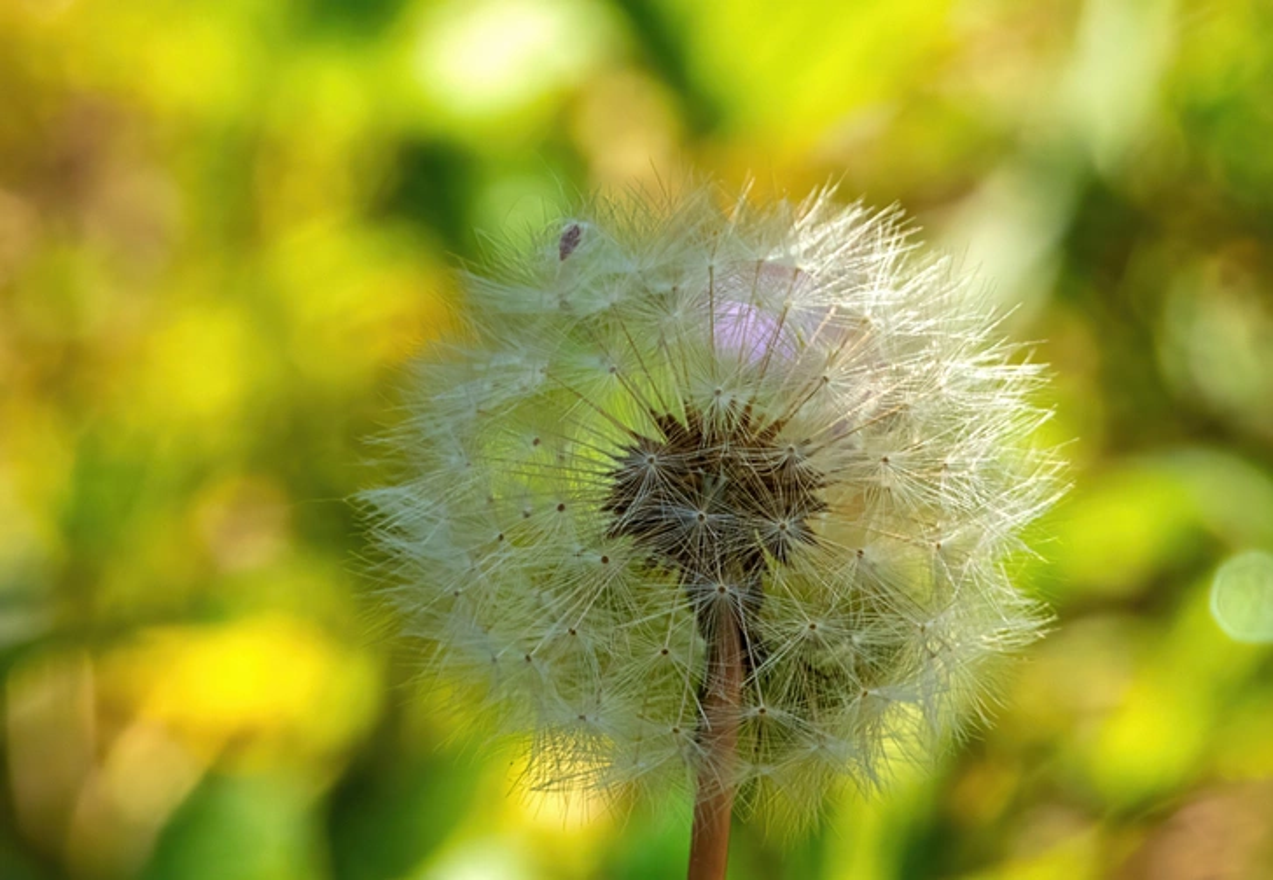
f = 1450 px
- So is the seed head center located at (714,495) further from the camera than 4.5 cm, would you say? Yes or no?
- yes
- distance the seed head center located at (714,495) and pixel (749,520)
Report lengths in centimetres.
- approximately 0.3 cm
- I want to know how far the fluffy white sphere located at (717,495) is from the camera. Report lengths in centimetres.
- approximately 9.0 cm
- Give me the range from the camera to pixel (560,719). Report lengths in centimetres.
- approximately 9.7 cm
